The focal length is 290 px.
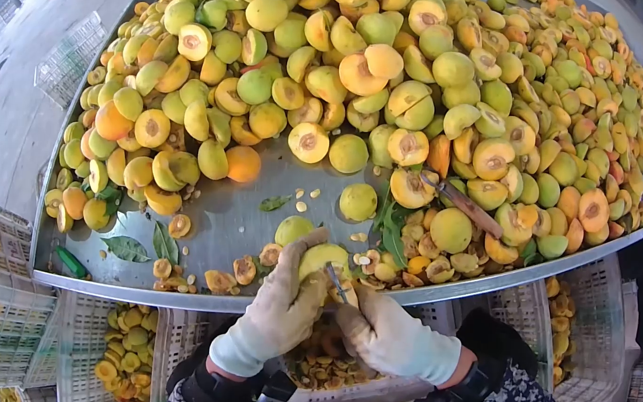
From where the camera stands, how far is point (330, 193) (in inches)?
16.87

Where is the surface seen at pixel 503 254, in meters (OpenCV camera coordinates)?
(0.254, 0.075, 0.338)

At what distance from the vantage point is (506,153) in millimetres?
355

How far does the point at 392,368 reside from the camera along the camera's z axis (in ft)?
0.744

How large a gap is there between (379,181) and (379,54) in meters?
0.190

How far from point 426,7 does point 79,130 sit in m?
0.717

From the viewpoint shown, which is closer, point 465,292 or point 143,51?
point 465,292

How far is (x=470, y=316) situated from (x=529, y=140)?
1.306 feet

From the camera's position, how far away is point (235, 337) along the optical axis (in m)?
0.237

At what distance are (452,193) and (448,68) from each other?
175mm

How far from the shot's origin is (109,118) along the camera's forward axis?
357 millimetres

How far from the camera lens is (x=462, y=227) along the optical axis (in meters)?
0.358

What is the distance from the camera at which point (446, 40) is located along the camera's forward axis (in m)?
0.353

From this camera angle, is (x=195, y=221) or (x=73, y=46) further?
(x=73, y=46)

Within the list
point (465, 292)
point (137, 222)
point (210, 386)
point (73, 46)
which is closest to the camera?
point (210, 386)

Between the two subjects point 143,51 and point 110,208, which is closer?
point 143,51

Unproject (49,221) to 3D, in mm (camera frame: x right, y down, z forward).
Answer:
(-595, 51, 418)

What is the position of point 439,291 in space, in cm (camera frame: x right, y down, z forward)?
(15.0, 11.4, 32.9)

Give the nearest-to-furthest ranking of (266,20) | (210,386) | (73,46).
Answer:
(210,386)
(266,20)
(73,46)

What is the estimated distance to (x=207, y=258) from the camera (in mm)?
404

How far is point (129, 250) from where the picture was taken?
0.407 metres

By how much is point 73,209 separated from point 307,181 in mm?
455

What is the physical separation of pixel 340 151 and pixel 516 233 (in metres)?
0.292
